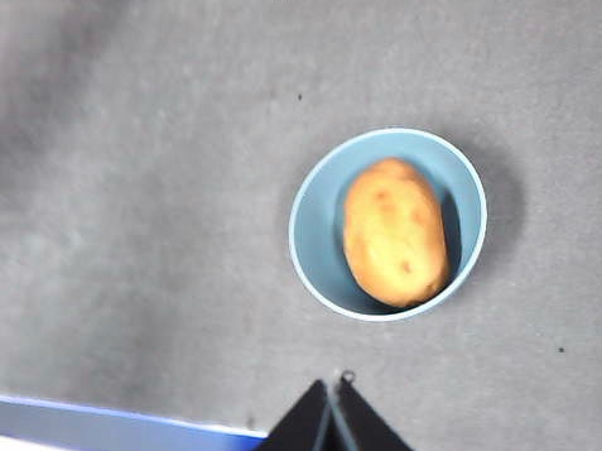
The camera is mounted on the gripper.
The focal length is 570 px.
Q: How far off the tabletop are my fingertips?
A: 24.0 cm.
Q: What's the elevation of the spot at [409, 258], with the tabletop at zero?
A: 5.3 cm.
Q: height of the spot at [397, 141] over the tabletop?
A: 4.8 cm.
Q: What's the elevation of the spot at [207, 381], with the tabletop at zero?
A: 0.0 cm.
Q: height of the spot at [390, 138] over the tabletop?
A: 5.1 cm.
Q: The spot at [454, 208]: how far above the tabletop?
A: 1.7 cm.
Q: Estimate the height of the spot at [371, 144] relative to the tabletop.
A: 4.9 cm.
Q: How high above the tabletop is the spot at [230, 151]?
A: 0.0 cm.
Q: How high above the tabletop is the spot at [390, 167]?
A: 5.1 cm.
